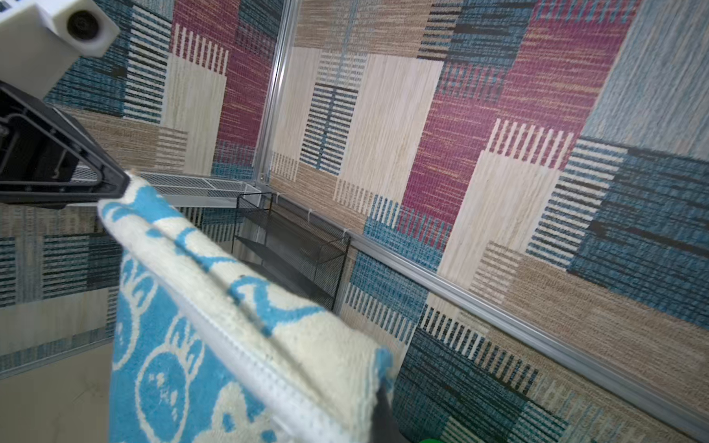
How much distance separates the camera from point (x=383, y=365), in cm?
7.7 centimetres
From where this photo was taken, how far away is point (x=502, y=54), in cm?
50.3 centimetres
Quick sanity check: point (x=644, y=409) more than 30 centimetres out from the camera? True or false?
true
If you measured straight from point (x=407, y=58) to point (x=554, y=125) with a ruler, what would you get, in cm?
33.2 centimetres
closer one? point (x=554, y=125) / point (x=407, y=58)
point (x=554, y=125)
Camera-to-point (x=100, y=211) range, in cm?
16.6 centimetres
